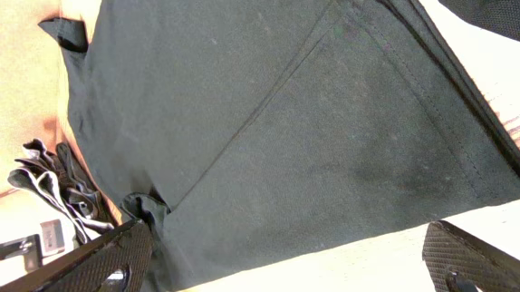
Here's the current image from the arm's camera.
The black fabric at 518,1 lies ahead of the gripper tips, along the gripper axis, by 0.053 meters.
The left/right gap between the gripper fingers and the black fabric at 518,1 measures 0.090 meters to the right.
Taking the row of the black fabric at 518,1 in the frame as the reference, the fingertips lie below it.
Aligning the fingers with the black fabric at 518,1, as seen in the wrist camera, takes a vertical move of 0.069 meters up.
